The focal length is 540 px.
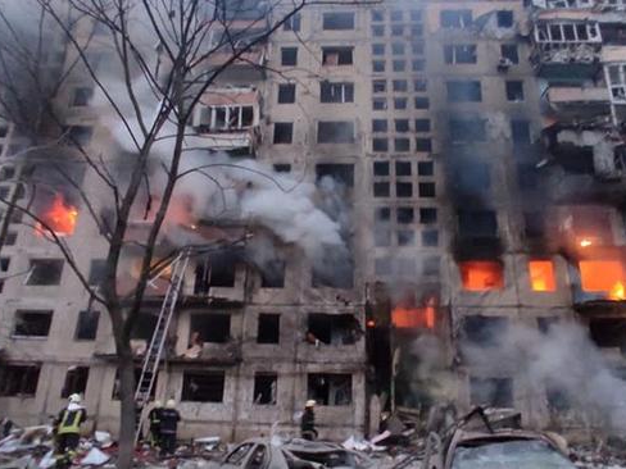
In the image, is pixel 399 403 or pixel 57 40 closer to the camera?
pixel 399 403

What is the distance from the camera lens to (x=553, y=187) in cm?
2860

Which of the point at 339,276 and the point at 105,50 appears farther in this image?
the point at 105,50

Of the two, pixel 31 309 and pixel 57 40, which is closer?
pixel 31 309

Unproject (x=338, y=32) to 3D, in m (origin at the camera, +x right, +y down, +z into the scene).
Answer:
(1.67, -13.37, 36.02)

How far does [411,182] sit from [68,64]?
77.4ft

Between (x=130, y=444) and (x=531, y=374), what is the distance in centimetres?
2107

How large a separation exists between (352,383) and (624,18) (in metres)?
27.9

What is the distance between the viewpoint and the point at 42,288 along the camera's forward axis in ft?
93.1

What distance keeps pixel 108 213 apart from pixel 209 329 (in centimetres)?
822

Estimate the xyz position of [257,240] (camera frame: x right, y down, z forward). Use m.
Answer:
(-2.87, 0.30, 28.45)

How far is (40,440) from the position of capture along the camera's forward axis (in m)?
21.5

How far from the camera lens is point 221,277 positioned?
95.1 ft

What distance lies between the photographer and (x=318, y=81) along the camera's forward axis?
34.4 m

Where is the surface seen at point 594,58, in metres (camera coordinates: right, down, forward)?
(16.40, -10.28, 30.93)

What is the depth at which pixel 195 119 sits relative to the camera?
3163cm

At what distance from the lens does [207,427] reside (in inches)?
964

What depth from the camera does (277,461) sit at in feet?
28.0

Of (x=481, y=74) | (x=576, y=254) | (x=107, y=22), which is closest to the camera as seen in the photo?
(x=107, y=22)

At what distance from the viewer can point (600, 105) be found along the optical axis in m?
30.6

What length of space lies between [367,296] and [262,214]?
22.4ft

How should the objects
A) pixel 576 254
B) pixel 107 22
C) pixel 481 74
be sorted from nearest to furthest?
pixel 107 22 → pixel 576 254 → pixel 481 74

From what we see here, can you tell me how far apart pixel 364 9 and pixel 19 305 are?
27285 mm
